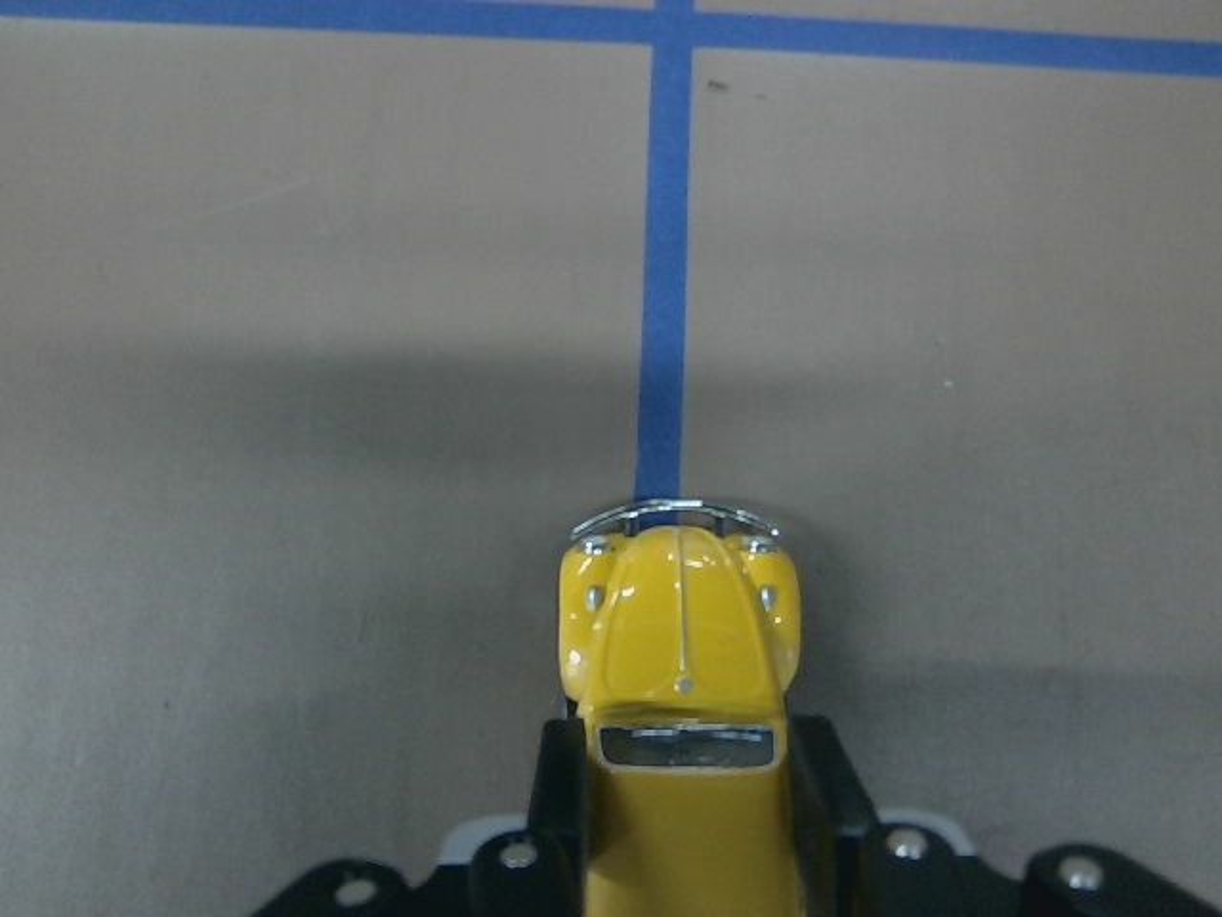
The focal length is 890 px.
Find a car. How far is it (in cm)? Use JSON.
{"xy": [680, 602], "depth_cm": 15.0}
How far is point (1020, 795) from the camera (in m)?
0.185
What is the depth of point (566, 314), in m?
0.204
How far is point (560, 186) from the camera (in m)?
0.211
